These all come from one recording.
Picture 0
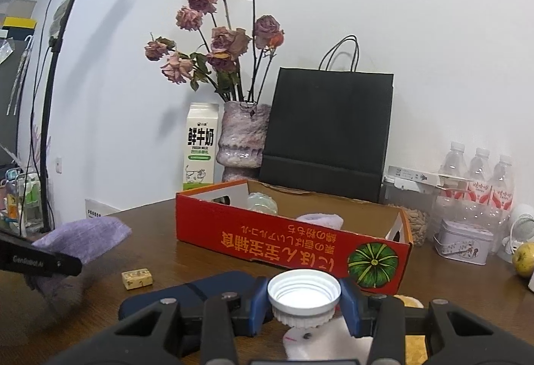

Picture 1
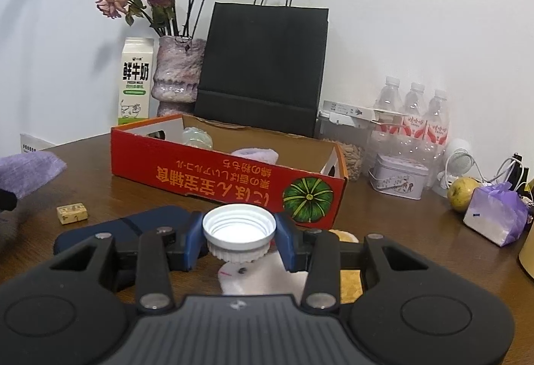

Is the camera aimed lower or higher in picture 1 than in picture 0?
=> lower
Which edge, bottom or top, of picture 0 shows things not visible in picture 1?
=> top
